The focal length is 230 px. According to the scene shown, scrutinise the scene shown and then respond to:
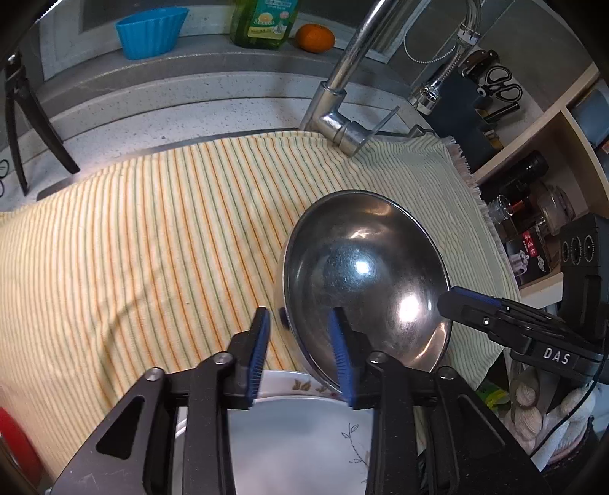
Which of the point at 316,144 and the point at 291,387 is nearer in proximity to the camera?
the point at 291,387

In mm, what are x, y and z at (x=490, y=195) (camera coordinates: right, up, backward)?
(452, 137, -410)

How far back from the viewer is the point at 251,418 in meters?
0.112

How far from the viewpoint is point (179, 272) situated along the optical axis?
167 millimetres

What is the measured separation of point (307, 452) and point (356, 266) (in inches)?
5.82

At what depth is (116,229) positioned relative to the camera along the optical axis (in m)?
0.158

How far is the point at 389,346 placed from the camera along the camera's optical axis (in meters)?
0.160

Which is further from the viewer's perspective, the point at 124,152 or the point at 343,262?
the point at 124,152

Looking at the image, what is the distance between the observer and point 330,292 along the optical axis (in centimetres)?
16.1

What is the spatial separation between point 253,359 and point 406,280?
0.485 ft

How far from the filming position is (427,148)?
15.06 inches

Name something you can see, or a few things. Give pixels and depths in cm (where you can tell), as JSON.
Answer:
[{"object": "chrome faucet", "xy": [338, 126], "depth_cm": 25.7}, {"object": "striped cloth", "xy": [152, 244], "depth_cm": 16.7}, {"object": "orange", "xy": [316, 37]}, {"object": "steel bowl", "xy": [364, 281], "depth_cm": 17.6}, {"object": "blue cup", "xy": [150, 32]}, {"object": "white plate", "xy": [297, 429], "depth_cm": 12.6}]

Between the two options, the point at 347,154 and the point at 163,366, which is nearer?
the point at 163,366

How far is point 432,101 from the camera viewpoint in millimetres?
281

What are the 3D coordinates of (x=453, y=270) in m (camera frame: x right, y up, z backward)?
(0.220, -0.025, -0.284)

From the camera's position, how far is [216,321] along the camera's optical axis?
0.536 ft

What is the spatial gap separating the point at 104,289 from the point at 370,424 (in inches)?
8.94

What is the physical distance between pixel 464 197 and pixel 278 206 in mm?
367
